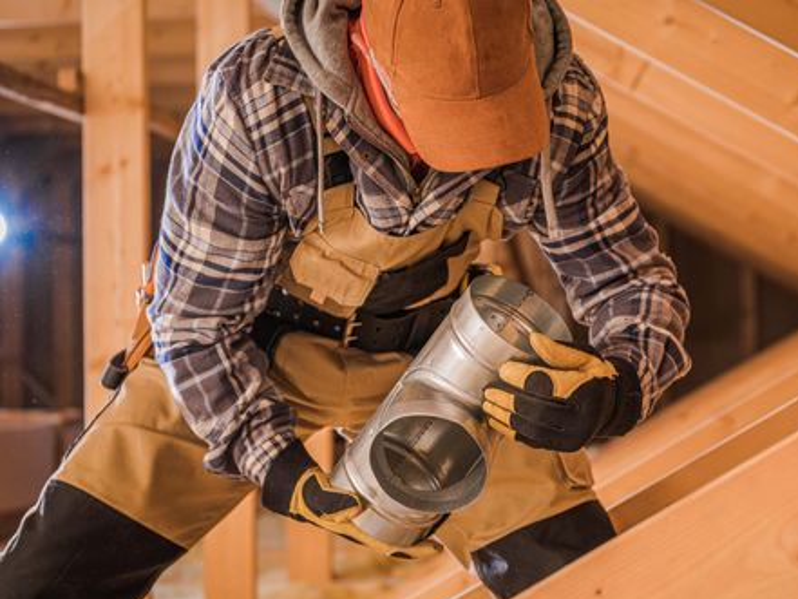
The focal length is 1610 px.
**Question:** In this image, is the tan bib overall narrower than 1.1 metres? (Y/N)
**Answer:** Y.

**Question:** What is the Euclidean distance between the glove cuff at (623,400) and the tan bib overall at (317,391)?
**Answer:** Approximately 0.40 metres.

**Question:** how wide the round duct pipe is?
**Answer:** Approximately 0.12 metres.

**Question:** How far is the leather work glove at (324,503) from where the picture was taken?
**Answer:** Approximately 1.72 metres.

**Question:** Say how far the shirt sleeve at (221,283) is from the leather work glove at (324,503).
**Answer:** Approximately 0.27 metres.

